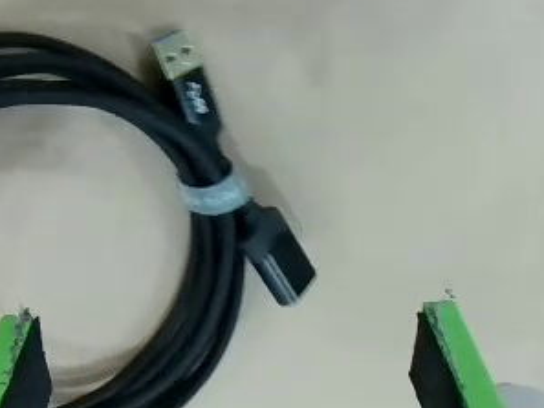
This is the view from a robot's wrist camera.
Which is farther away in this picture, the point at column 323, row 365 or the point at column 343, row 53? Tell me briefly.
The point at column 323, row 365, I'd say.

Tell me if the point at column 380, row 374 is nearer to the camera than 0.68 m.
Yes

Give me the range from the camera to the point at column 330, row 258. Tell me briefly.
The point at column 330, row 258 sits about 0.244 m away.

Distance of the point at column 345, row 81 from the lens? Tell me briefly.
Somewhere near 0.217 m.

What's the as-the-crow-flies distance from the point at column 101, row 322 to the point at column 343, row 53? Tell me briefly.
Approximately 0.124 m.

